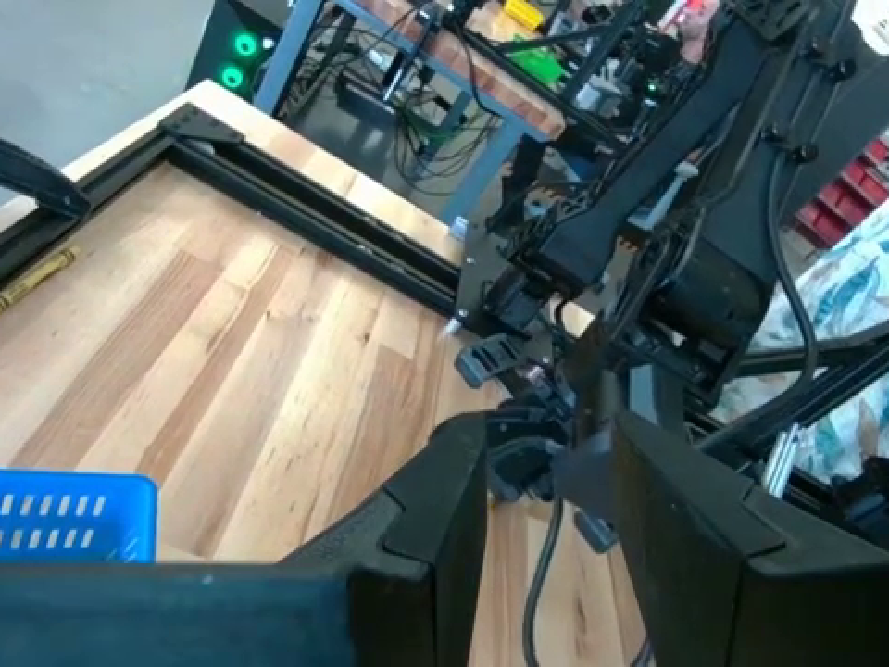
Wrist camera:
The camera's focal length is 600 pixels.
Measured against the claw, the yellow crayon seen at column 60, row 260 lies left.
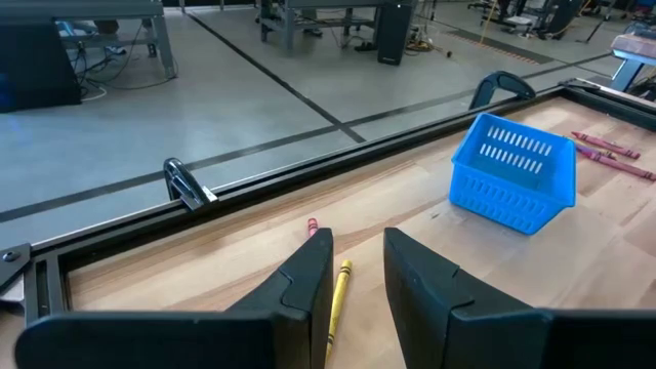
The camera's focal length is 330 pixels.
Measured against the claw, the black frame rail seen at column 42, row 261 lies left.
